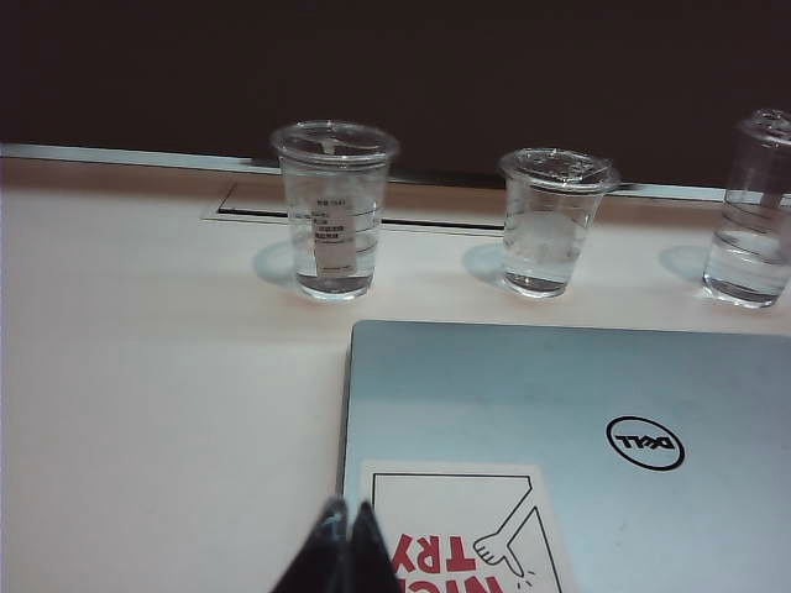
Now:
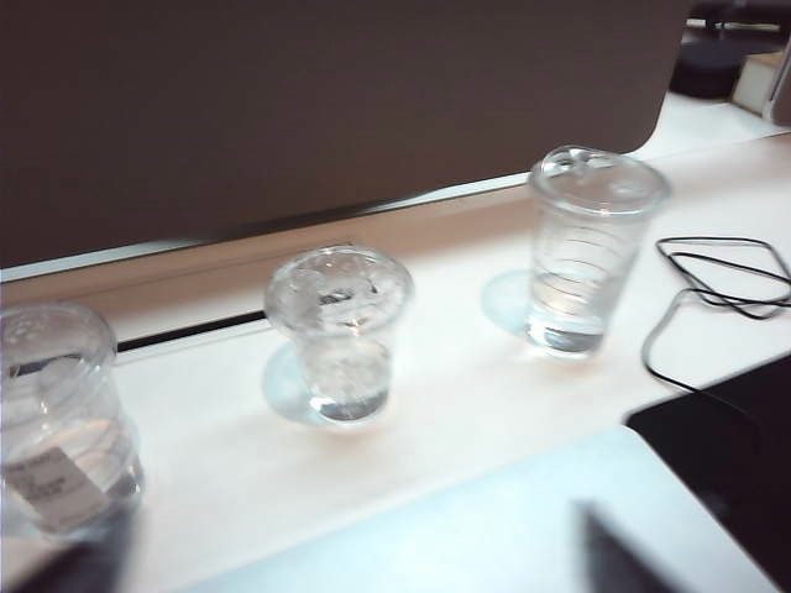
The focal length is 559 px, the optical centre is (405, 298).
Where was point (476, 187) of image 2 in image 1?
[666, 192]
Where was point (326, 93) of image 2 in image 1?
[563, 69]
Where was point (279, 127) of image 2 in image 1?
[517, 91]
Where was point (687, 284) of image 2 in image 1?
out of view
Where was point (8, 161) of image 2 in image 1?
[323, 73]
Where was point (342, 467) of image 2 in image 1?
[522, 313]
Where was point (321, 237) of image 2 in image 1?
hidden
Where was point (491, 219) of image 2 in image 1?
[679, 215]
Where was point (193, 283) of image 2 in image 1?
[415, 201]
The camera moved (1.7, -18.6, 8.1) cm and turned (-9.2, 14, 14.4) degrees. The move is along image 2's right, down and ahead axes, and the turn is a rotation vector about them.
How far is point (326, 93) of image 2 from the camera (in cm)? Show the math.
In image 1: (563, 69)
Lens distortion: small
Without the rotation = (563, 69) rotated by (9.2, -14, -14.4) degrees = (354, -53)
Shift in y = -53 - 93 = -146 px
Pixels from centre = -53 - 298 = -351 px
Depth = (focal length * move down - pixels from centre * move ahead) / shift = (559 * (-18.6) - (-351) * 8.1) / (-146) = (-10397.4 - (-2843.1)) / (-146) = -7554.3 / (-146) = 51.7 cm
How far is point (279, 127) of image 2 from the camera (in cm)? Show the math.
In image 1: (517, 91)
Lens distortion: small
Without the rotation = (517, 91) rotated by (9.2, -14, -14.4) degrees = (313, -22)
Shift in y = -22 - 127 = -149 px
Pixels from centre = -22 - 298 = -320 px
Depth = (focal length * move down - pixels from centre * move ahead) / shift = (559 * (-18.6) - (-320) * 8.1) / (-149) = (-10397.4 - (-2592)) / (-149) = -7805.4 / (-149) = 52.4 cm
